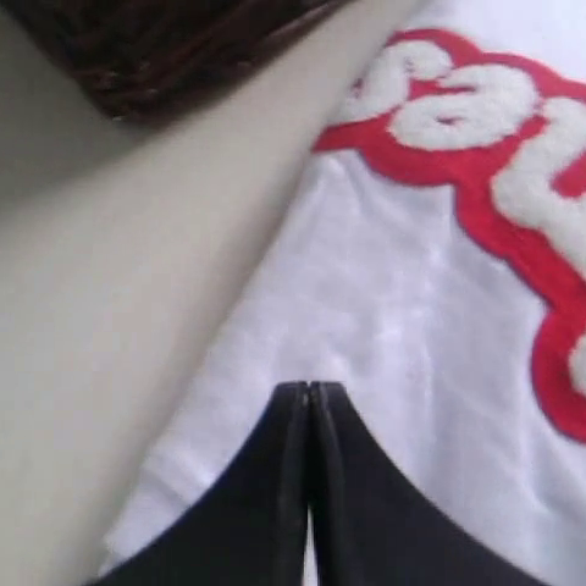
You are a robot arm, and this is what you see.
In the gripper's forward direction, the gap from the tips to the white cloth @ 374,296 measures 6.6 centimeters.
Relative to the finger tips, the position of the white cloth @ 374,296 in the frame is higher.
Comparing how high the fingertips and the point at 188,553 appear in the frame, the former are higher.
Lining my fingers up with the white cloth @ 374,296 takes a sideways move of 1.9 centimeters right.
